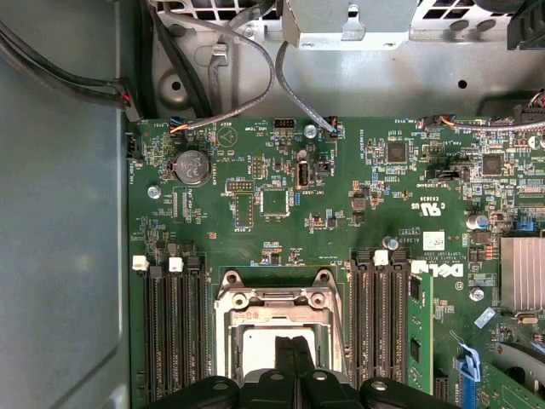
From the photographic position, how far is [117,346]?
7.59 inches

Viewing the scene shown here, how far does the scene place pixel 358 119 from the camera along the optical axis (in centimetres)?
20.3

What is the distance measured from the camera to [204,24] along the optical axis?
0.179 meters

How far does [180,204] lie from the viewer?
0.204m

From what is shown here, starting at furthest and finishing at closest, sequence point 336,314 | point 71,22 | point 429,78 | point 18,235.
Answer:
point 429,78 > point 336,314 > point 71,22 > point 18,235

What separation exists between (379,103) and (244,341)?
169 mm

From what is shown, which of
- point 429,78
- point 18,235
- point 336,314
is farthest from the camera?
point 429,78

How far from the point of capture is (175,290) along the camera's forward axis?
20.0cm

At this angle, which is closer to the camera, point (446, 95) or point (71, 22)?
point (71, 22)

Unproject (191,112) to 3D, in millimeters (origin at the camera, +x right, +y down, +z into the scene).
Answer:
(-53, -62, 219)

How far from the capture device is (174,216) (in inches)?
8.02

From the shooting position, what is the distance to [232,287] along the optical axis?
0.202 metres

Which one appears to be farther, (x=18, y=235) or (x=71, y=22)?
(x=71, y=22)

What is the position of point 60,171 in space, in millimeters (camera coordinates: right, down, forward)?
(-91, -16, 144)

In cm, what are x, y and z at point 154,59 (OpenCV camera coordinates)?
(-7.7, -9.7, 21.9)

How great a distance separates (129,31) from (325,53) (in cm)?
12.4

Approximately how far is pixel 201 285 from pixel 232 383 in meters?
0.100

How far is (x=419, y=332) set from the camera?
0.599 ft

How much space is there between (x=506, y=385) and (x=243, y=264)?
15.0 cm

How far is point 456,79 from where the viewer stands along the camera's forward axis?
0.216 metres

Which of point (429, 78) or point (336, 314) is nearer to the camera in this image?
point (336, 314)

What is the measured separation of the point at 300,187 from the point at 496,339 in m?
0.152

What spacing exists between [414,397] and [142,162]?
181 millimetres
